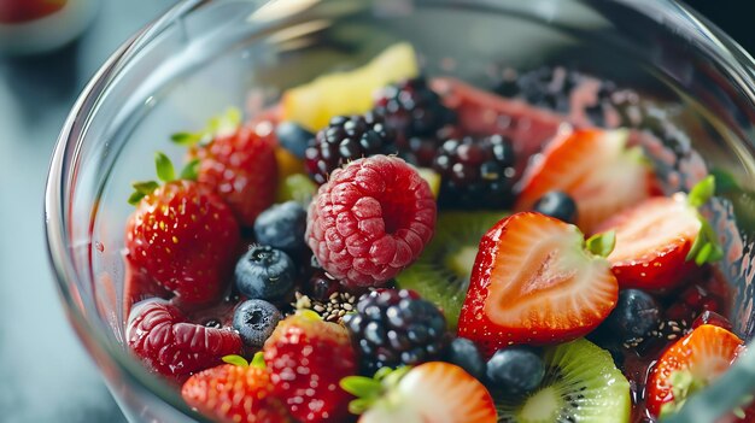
The range from the camera to the sliced strawberry half at (536, 285) is thirteen inches.
The whole strawberry at (181, 235) lies at roughly thirteen inches from the camera.
Comparing the blueberry at (264, 272) and the point at (30, 230), the smaller distance from the camera belongs to the blueberry at (264, 272).
